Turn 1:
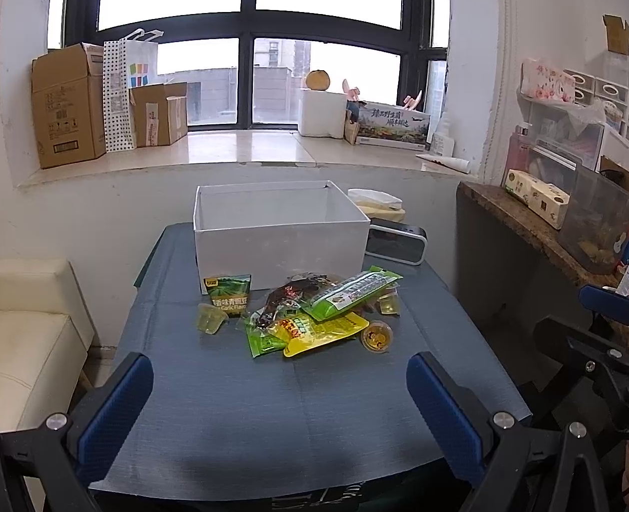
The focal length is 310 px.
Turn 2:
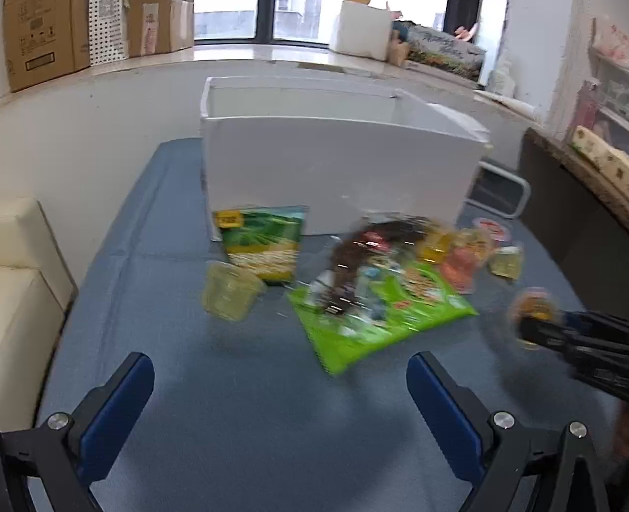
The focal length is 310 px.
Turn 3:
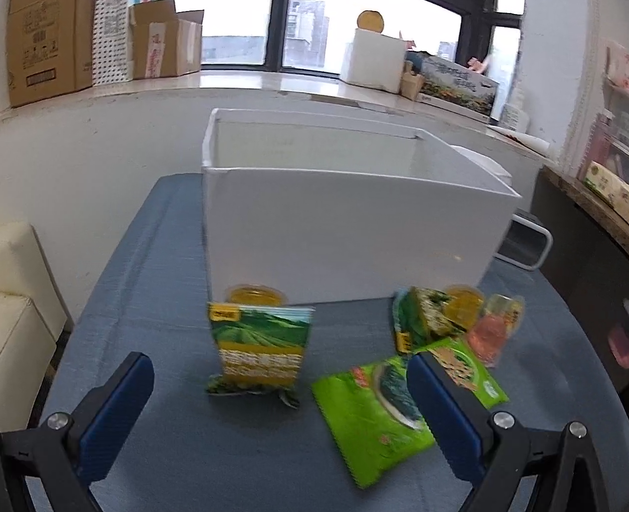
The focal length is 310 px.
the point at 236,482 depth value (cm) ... 13.5
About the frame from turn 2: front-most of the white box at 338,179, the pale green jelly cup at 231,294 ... pale green jelly cup
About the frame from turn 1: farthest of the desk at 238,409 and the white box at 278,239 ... white box
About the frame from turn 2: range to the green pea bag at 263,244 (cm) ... 22.9
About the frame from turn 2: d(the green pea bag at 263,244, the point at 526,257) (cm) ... 34.5
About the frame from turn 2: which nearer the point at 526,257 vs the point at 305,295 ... point at 305,295
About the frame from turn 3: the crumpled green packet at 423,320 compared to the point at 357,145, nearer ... crumpled green packet at 423,320
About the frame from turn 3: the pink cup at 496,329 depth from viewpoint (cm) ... 23.4
